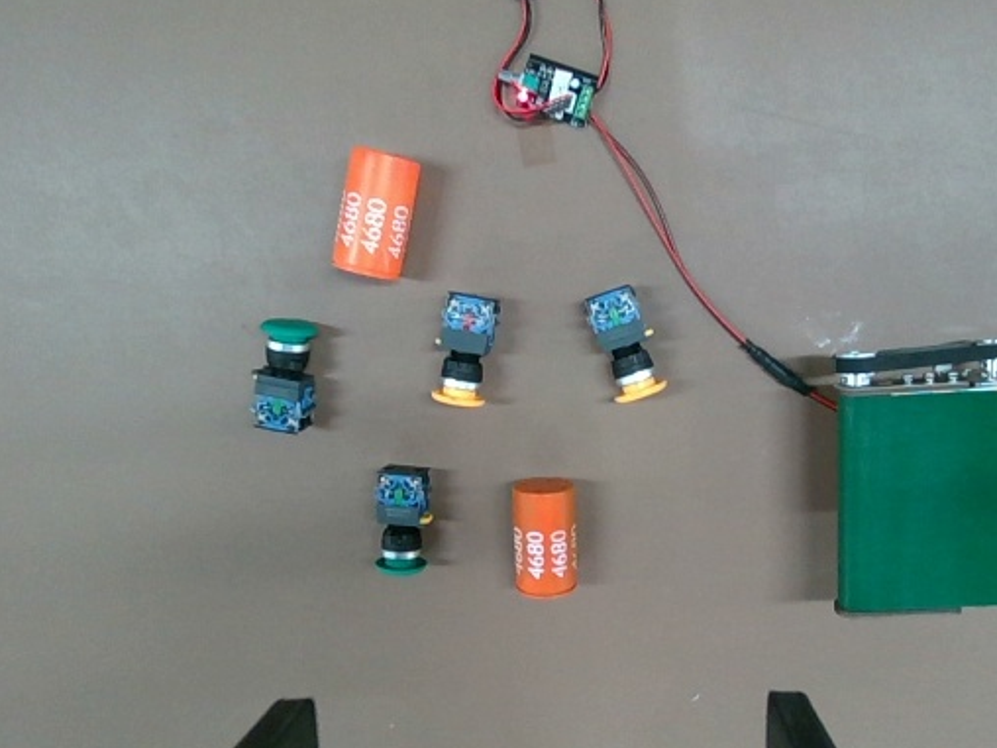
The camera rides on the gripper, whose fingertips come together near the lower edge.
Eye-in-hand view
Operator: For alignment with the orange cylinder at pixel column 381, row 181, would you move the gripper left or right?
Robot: Left
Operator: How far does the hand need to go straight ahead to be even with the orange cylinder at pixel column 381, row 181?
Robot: 13.7 in
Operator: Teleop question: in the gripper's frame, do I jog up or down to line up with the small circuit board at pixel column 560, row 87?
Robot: Up
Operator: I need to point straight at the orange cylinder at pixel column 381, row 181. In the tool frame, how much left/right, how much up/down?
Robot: 5.1 in to the left; 7.5 in up
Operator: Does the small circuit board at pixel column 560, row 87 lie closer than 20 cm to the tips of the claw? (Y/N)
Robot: N
